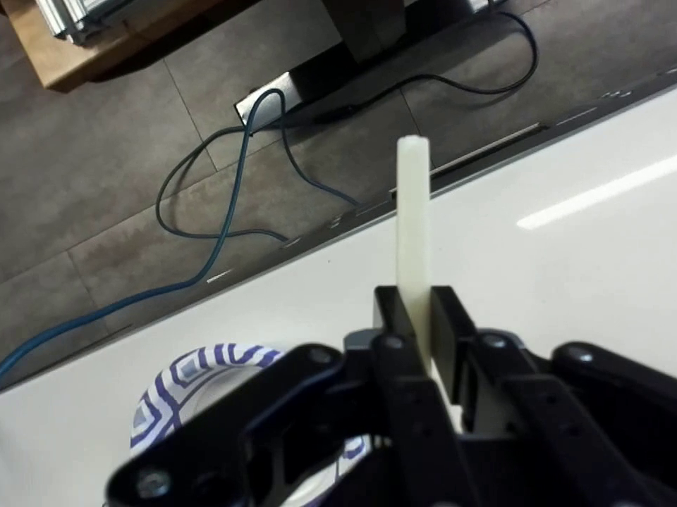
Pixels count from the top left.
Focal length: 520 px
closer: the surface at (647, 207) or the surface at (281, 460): the surface at (281, 460)
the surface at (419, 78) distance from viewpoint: 113.6 centimetres
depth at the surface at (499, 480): 8.6 centimetres
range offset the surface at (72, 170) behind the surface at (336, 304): 95.9 centimetres
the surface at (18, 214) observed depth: 133.2 centimetres
